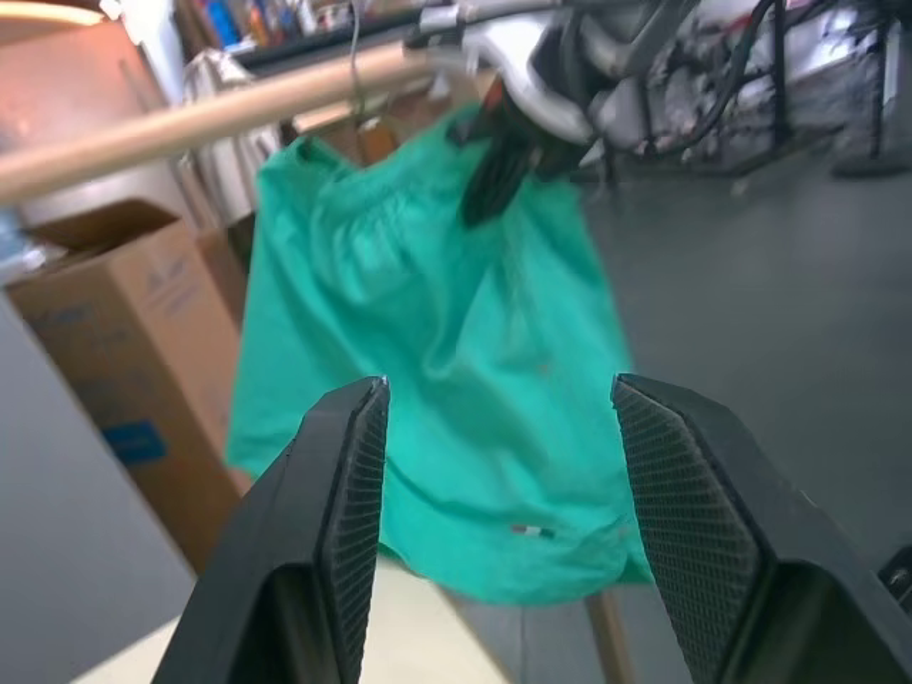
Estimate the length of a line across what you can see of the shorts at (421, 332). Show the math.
Actual span: about 27.6 cm
Edge pixels: (404, 144), (444, 586)
Apparent span = sqrt((444 - 404)^2 + (586 - 144)^2) = 444 px
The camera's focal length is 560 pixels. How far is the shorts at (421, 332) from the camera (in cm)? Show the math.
Distance from the camera = focal length * actual span / apparent span = 560 * 27.6 / 444 = 34.8 cm
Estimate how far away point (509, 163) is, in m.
0.324
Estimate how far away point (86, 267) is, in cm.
85.5
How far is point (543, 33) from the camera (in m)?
0.283
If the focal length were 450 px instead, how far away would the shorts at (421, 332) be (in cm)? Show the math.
Distance from the camera = focal length * actual span / apparent span = 450 * 27.6 / 444 = 28.0 cm
